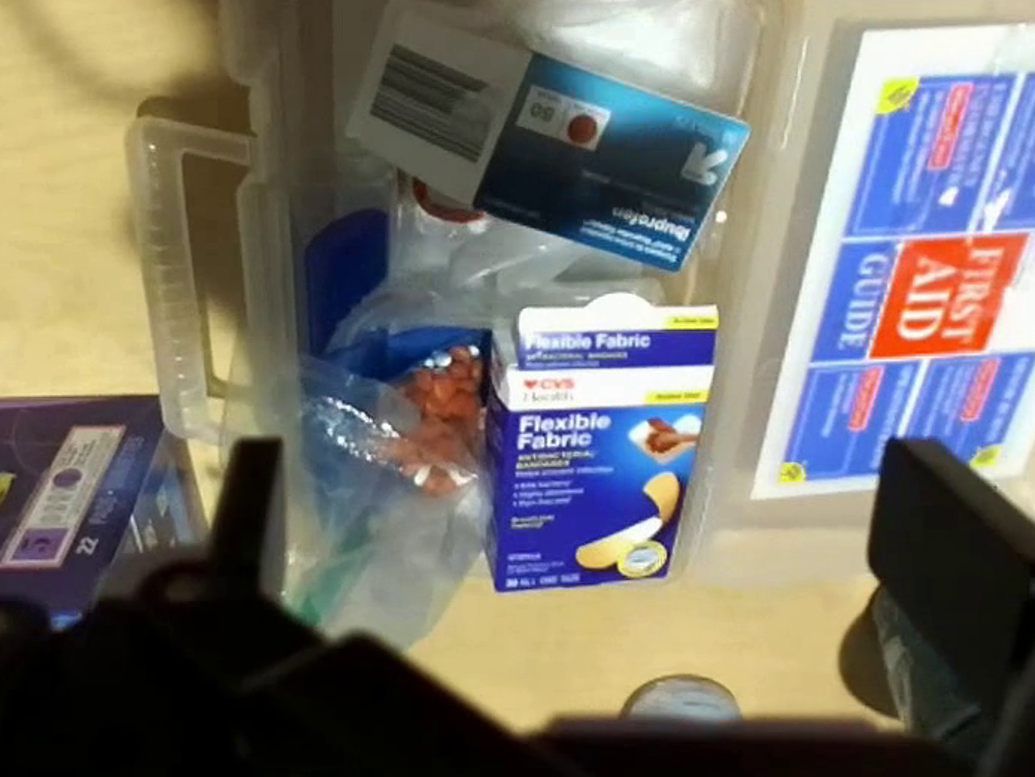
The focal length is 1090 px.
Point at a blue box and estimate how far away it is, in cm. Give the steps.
Location: (603, 367)
Edge pixels: (488, 436), (693, 454)
Size in pixels = sqrt((693 - 488)^2 + (454 - 436)^2) = 206 px
Physical size: about 7.9 cm
Distance from the camera = focal length * physical size / size in pixels = 1090 * 7.9 / 206 = 41.8 cm
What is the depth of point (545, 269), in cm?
39.3
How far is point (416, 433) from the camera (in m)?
0.416
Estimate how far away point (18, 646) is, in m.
0.104
